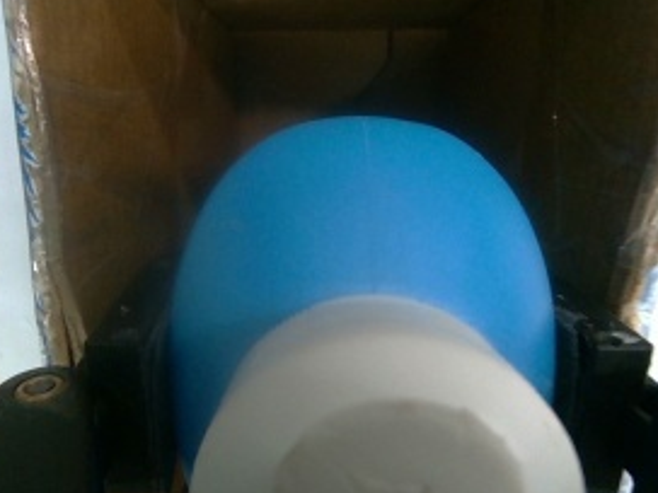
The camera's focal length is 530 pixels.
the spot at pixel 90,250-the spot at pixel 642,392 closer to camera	The spot at pixel 642,392.
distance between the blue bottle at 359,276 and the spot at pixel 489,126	11.0 cm.
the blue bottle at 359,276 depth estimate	6.9 cm.
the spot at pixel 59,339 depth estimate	8.9 cm.
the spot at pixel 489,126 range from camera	16.2 cm.
